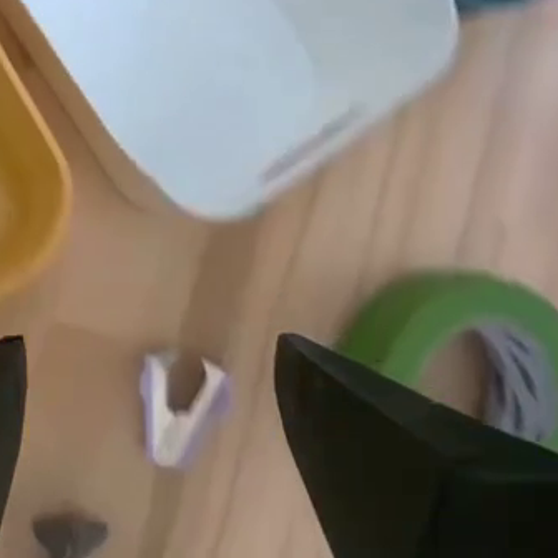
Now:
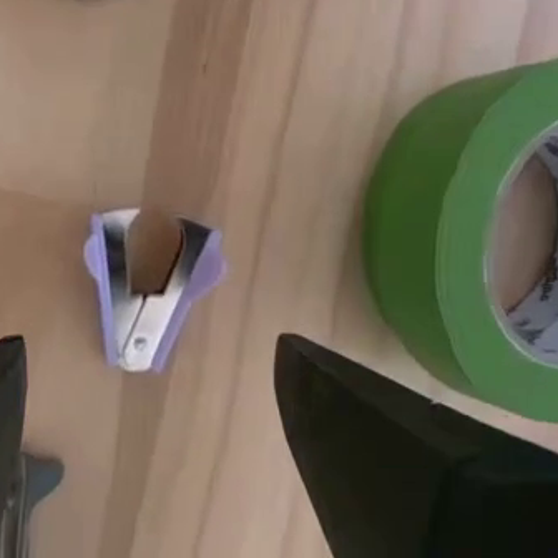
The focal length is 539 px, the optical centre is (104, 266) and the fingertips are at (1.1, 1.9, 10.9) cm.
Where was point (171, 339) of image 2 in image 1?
[192, 445]
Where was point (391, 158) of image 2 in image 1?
[357, 326]
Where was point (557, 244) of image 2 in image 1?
[488, 394]
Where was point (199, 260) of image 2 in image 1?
[215, 392]
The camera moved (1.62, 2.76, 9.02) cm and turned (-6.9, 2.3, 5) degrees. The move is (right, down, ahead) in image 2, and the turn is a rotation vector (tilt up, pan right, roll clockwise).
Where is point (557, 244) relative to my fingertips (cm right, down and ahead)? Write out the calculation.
Same point in image 1: (488, 394)
Lens distortion: small
With the camera's turn undone = (488, 394) rotated by (6.9, -2.3, -5) degrees = (457, 293)
Parallax in x = 457 - 557 = -100 px
Pixels from centre = 457 - 104 = 353 px
Depth = (focal length * move right - pixels from centre * move ahead) / parallax = (539 * 1.62 - 353 * 9.02) / (-100) = (873.18 - 3184.06) / (-100) = -2310.88 / (-100) = 23.1 cm
Right of the camera ≈ 19.7 cm
Down from the camera ≈ -1.0 cm
From the fingertips = (right, down, depth) - fingertips = (19.7, -1.0, 23.1) - (1.1, 1.9, 10.9) = (18.6, -2.9, 12.2) cm
Between the fingers? no
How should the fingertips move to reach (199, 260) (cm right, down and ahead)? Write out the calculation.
Same point in image 1: (215, 392)
Lens distortion: small
With the camera's turn undone = (215, 392) rotated by (6.9, -2.3, -5) degrees = (198, 316)
Parallax in y = 316 - 260 = 56 px
Pixels from centre = 316 - 266 = 50 px
Depth = (focal length * move down - pixels from centre * move ahead) / parallax = (539 * 2.76 - 50 * 9.02) / 56 = (1487.64 - 451) / 56 = 1036.64 / 56 = 18.5 cm
Right of the camera = (x - centre x) * depth / focal length = (199 - 104) * 18.5 / 539 = 3.3 cm
Down from the camera = (y - centre y) * depth / focal length = (260 - 266) * 18.5 / 539 = -0.2 cm
From the fingertips = (right, down, depth) - fingertips = (3.3, -0.2, 18.5) - (1.1, 1.9, 10.9) = (2.2, -2.1, 7.6) cm
Between the fingers? no
